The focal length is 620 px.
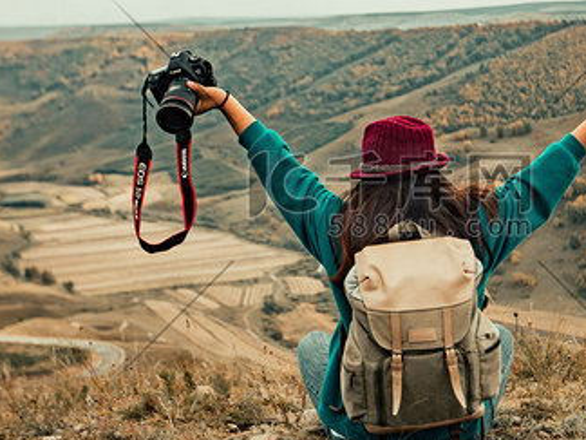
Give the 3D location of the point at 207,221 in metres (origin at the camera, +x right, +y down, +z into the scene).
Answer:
(-9.29, 0.06, 73.01)

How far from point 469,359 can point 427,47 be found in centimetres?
6690

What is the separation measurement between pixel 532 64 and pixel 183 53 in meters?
41.7

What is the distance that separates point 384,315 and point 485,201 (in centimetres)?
95

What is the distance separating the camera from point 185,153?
3.67 m

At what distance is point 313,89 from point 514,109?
150ft

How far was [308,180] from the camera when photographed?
360 cm

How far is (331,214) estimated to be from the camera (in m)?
3.41

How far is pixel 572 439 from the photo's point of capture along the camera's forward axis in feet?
12.5

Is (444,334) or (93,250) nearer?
(444,334)

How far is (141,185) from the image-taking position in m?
3.85

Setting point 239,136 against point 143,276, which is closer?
point 239,136

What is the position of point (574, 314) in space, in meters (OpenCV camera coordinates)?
(5.39, 1.80, 11.38)

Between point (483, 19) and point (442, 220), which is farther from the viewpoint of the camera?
point (483, 19)

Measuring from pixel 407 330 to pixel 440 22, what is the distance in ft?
254

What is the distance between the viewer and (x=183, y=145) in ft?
11.8

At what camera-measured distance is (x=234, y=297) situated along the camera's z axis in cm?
3506

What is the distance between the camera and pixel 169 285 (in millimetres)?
60395

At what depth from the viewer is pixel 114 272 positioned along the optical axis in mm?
68903

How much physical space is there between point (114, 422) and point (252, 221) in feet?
201

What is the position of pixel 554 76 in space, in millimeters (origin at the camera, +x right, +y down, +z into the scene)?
(15465, -8468, 34728)

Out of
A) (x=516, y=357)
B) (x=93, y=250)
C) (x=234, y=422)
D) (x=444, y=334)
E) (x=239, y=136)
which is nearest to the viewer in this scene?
(x=444, y=334)

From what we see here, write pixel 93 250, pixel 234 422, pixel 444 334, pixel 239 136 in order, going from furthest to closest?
pixel 93 250 > pixel 234 422 > pixel 239 136 > pixel 444 334
